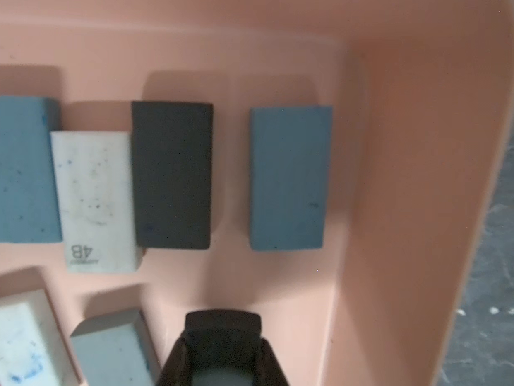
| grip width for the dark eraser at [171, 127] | 25 millimetres |
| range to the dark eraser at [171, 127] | 85 millimetres |
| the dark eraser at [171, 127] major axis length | 45 millimetres |
